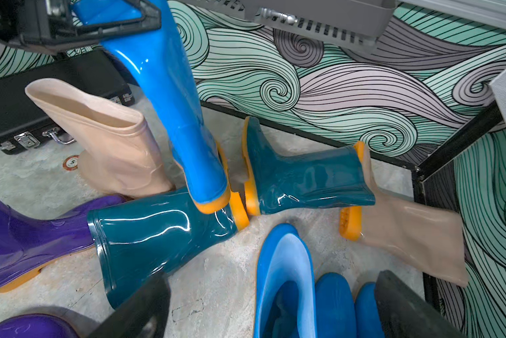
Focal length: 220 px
| the beige boot at pixel (119, 166) lateral side vs the fingertips | Left. |
| the bright blue boot at pixel (150, 53) in-plane end effector correction | 10.1 cm left, 7.7 cm up. |
| axial distance tip to the beige boot at pixel (119, 166) | 27.8 cm. |
